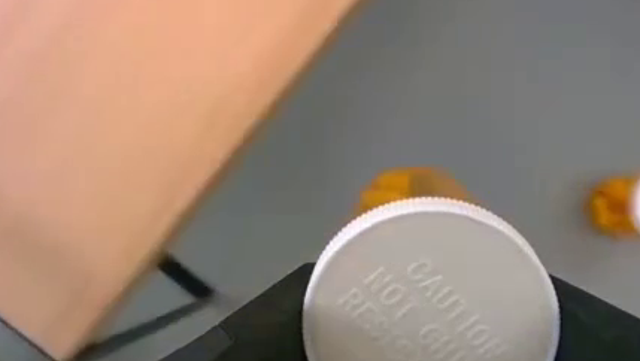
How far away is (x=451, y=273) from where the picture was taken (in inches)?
3.22

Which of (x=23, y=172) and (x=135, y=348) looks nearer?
(x=23, y=172)

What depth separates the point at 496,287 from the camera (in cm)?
8.2

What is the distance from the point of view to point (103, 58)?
17.9cm

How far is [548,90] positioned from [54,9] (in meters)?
0.277

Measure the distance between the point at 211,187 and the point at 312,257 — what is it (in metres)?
0.165

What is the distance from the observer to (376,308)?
3.31 inches

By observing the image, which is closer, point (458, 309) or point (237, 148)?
point (458, 309)

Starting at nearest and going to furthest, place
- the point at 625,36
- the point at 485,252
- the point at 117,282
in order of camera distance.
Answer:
the point at 485,252, the point at 117,282, the point at 625,36

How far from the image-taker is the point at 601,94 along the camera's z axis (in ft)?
1.005

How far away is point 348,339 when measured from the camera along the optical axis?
0.279 ft

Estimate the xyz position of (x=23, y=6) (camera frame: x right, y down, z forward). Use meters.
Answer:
(-0.102, -0.060, 0.183)

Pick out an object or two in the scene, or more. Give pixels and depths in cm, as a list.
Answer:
- white cap (431, 319): 8.3 cm

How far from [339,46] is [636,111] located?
0.205 m

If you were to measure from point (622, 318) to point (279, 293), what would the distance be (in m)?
0.059

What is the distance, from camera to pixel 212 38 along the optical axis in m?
0.176

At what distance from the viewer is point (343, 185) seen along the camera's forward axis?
1.072 ft

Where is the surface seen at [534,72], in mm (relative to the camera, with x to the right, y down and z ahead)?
(144, -73, 312)
